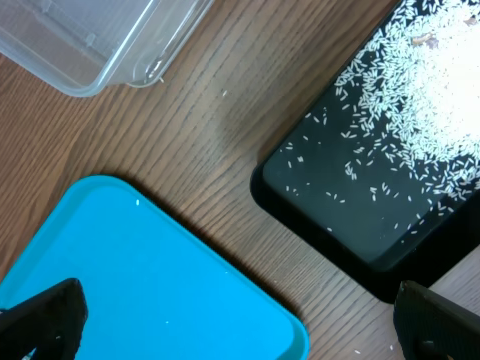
Query: Tell me whether the jaws would still fall short of the black tray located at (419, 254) once pushed 10 centimetres along their axis. Write 1 for yes and 0 for no.
Result: 1
Query: For the black tray, what's the left/right correction for the gripper? Tell me briefly.
Result: 17.5 centimetres to the right.
